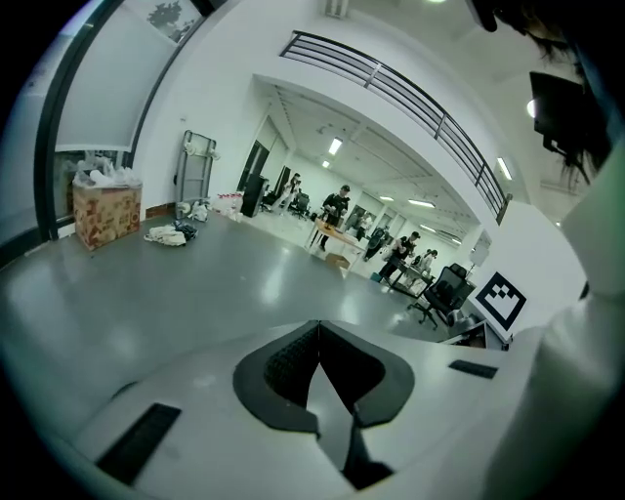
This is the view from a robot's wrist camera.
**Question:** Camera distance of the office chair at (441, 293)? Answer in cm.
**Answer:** Roughly 200.3 centimetres.

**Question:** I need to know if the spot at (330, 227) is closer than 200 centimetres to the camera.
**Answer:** No.

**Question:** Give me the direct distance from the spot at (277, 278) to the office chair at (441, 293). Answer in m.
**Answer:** Roughly 2.637 metres.

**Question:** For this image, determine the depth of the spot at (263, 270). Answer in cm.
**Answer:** Roughly 150.9 centimetres.

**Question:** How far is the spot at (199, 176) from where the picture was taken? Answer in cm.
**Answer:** Roughly 163.8 centimetres.

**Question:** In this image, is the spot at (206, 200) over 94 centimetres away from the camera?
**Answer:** Yes.

